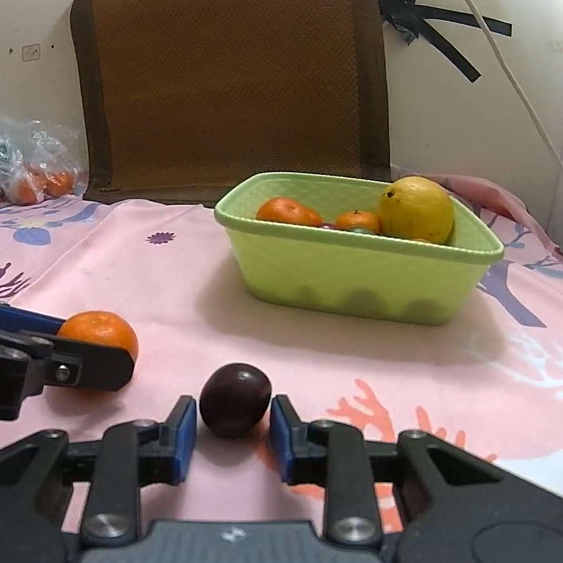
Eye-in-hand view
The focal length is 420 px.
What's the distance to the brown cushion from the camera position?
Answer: 43 centimetres.
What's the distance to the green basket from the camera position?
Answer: 21 centimetres.
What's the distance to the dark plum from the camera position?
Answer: 13 centimetres.
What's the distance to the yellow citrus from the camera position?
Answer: 27 centimetres.
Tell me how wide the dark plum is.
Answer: 2 centimetres.
